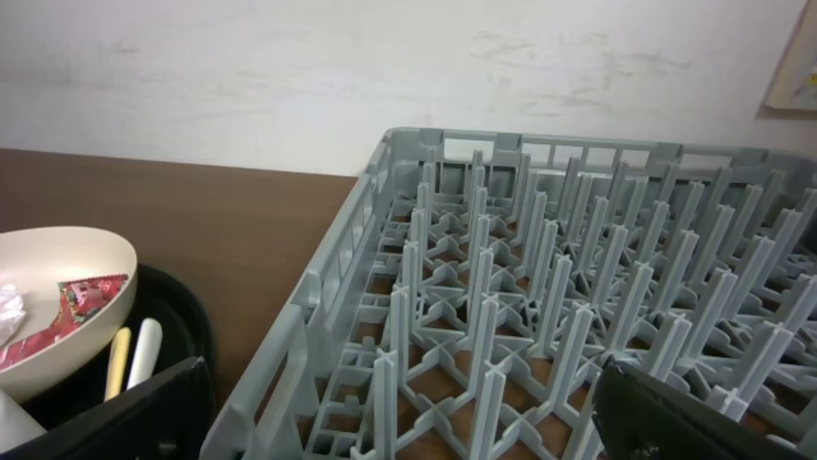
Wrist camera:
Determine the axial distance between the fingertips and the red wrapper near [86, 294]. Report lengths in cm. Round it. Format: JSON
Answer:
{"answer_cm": 20}
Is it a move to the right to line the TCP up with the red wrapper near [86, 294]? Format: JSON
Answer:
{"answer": false}
